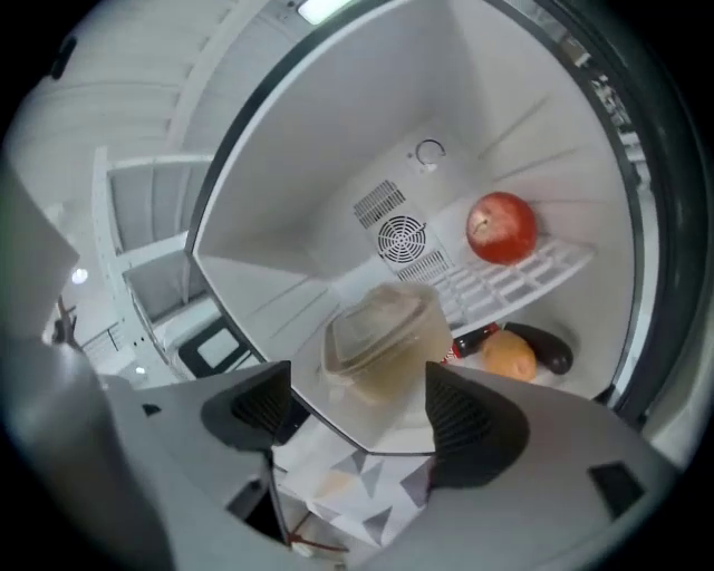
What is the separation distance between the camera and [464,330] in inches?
5.36

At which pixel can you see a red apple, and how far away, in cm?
(502, 226), 13.2 cm

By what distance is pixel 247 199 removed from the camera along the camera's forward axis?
0.511ft

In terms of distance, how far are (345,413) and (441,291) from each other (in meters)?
0.24

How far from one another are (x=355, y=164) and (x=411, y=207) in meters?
0.12

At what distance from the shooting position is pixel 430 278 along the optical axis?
29.0 cm

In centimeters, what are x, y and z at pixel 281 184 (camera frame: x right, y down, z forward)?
(-9.0, -11.7, 17.6)

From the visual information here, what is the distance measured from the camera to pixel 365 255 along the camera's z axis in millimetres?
314

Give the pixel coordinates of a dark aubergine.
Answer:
(550, 348)

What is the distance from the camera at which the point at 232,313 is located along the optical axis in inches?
7.07

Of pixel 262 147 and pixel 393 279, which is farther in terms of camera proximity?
pixel 393 279

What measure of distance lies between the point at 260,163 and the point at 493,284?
266mm

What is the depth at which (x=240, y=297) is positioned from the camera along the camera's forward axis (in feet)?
0.64

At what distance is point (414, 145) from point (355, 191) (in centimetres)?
12.6

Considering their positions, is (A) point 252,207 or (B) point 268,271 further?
(B) point 268,271

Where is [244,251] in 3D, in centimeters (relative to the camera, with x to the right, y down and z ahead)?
(-16.7, -4.6, 22.3)

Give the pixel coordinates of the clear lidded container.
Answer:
(380, 341)

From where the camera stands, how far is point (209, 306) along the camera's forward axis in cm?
45.4

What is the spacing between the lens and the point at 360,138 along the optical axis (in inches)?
7.11

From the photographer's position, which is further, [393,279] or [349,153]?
[393,279]
